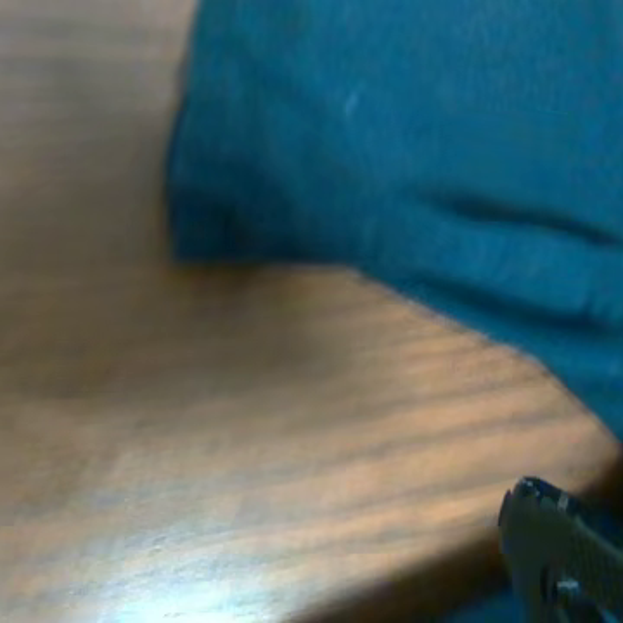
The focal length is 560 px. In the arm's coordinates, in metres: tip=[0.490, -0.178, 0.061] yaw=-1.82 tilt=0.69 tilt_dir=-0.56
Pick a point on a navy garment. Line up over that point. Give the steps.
Navy garment: pixel (514, 153)
Spot straight below the gripper: (177, 476)
Offset right in the picture ≈ 0.120 m
Offset up in the picture ≈ 0.112 m
Picture right, in the arm's axes = (cos(yaw), sin(yaw)) = (cos(-1.82), sin(-1.82)) = (-0.247, -0.969)
Picture up, in the arm's axes = (-sin(yaw), cos(yaw)) = (0.969, -0.247)
Move = offset right × picture right + offset up × picture up = 0.120 × (-0.247, -0.969) + 0.112 × (0.969, -0.247) = (0.079, -0.144) m
Target = tip + move = (0.490, -0.178) + (0.079, -0.144) = (0.569, -0.322) m
Distance to move = √(0.079² + (-0.144)²) = 0.164 m
Lined up to begin with (within 0.02 m)? 0.164 ≥ 0.02, so no
